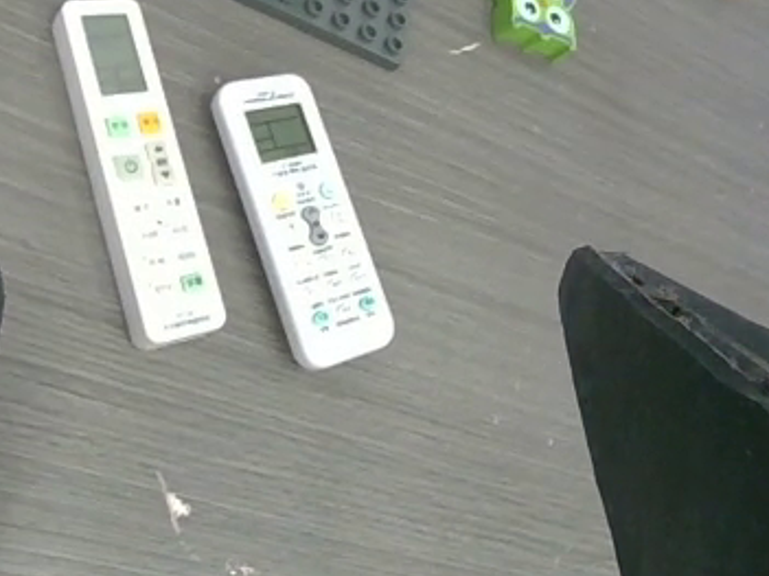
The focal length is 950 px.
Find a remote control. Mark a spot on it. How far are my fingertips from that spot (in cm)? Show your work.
Where the fingertips would meet: at (295, 270), depth ≈ 14.9 cm
Remote control: at (143, 206), depth ≈ 38.2 cm
Forward = object depth - fingertip depth = 38.2 - 14.9 = 23.3 cm
Right of the fingertips ≈ -6.6 cm
Down from the fingertips ≈ 0.3 cm
Distance = sqrt(forward^2 + right^2 + down^2) = sqrt(23.3^2 + (-6.6)^2 + 0.3^2) = 24.2 cm
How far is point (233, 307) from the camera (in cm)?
40.9
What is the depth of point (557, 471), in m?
0.46
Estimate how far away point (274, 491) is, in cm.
38.9
